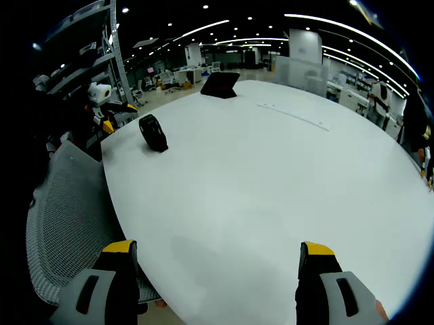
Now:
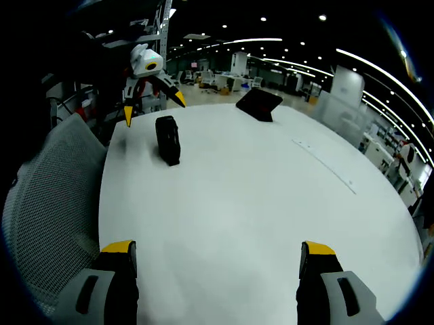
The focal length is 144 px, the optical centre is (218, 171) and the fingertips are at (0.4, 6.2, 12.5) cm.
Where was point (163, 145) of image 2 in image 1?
[150, 138]
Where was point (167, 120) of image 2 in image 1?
[148, 118]
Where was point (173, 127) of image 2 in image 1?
[155, 121]
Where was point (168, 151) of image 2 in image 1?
[156, 141]
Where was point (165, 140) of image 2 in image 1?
[151, 134]
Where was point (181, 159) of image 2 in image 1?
[169, 145]
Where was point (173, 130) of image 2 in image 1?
[156, 123]
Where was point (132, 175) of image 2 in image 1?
[131, 172]
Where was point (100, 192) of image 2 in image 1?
[110, 196]
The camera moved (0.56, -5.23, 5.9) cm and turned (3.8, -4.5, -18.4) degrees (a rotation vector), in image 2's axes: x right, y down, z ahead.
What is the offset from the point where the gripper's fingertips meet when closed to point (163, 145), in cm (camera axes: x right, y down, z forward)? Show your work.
Same point in image 1: (150, 138)
Lens distortion: too large to triangulate
Depth ≈ 28.8 cm
Right of the camera ≈ -11.7 cm
Down from the camera ≈ -5.7 cm
Offset = (right, down, depth) − fingertips = (-11.7, -5.7, 28.8) − (0.4, 6.2, 12.5) = (-12.1, -11.9, 16.3) cm
Between the fingers? no
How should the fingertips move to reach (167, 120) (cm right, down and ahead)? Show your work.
Same point in image 1: (148, 118)
Lens distortion: too large to triangulate
Depth ≈ 28.8 cm
Right of the camera ≈ -11.3 cm
Down from the camera ≈ -11.4 cm
Offset = (right, down, depth) − fingertips = (-11.3, -11.4, 28.8) − (0.4, 6.2, 12.5) = (-11.7, -17.6, 16.3) cm
Between the fingers? no
